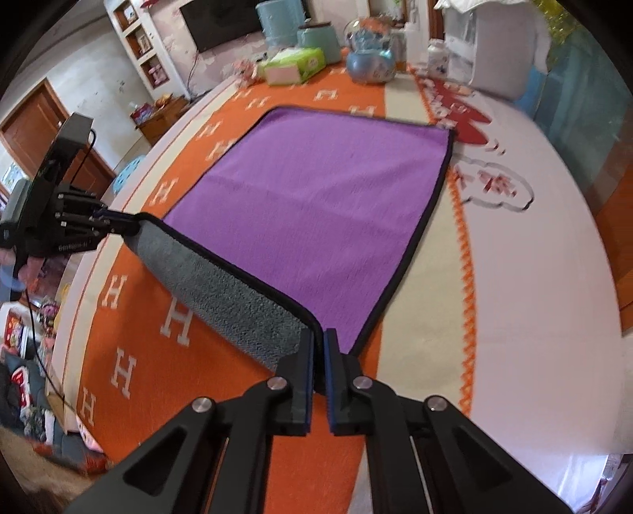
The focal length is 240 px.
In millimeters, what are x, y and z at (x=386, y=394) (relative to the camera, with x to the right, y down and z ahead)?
(22, 39, 68)

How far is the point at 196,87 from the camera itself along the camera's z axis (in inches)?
69.22

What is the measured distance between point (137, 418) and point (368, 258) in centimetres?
28.2

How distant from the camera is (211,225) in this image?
0.814ft

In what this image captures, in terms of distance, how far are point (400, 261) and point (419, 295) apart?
3.2cm

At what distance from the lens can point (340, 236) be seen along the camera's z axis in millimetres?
210

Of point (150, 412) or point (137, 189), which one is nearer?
point (150, 412)

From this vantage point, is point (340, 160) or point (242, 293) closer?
point (242, 293)

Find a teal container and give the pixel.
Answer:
[319,42]

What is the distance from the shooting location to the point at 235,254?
223mm

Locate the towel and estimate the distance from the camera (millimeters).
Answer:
[317, 190], 240 millimeters

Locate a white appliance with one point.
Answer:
(503, 59)

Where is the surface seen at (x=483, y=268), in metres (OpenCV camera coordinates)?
(0.145, -0.003, 0.176)

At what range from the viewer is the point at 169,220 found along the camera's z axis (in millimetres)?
272

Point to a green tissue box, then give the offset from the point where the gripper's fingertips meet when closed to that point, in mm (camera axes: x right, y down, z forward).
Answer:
(295, 65), offset (-49, -481, 252)

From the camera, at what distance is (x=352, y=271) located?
19.3cm

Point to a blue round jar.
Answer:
[372, 63]

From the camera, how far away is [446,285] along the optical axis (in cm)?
17.7

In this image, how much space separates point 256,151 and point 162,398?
0.318m

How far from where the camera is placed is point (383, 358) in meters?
0.162

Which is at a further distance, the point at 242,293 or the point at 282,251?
the point at 282,251

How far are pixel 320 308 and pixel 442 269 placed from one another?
0.350 ft
